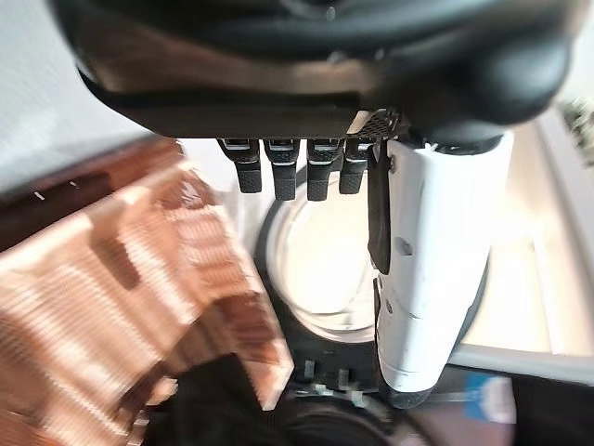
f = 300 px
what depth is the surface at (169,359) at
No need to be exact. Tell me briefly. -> In this image, the depth of the surface at (169,359) is roughly 36 centimeters.
